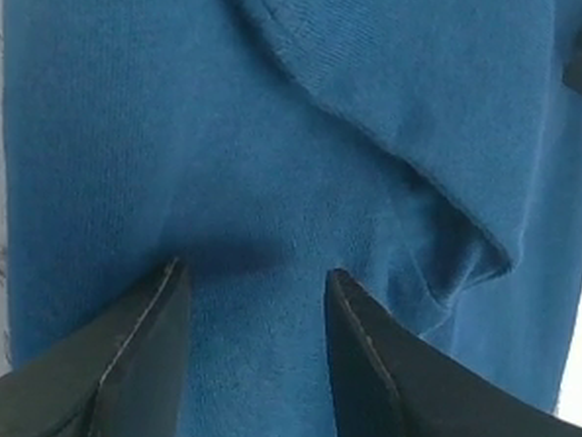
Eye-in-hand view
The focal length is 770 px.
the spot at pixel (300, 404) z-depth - 178 millimetres
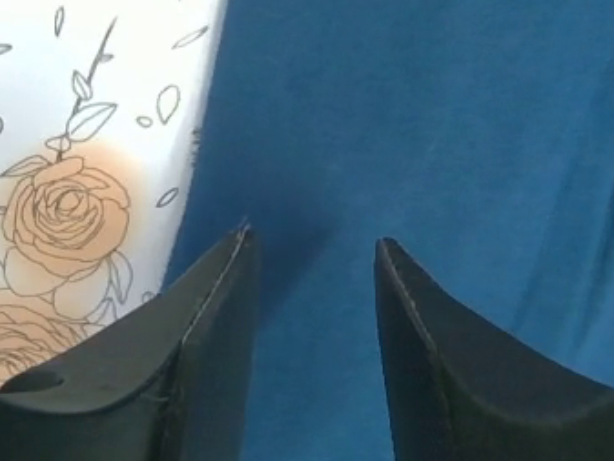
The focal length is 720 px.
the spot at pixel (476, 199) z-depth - 187 millimetres
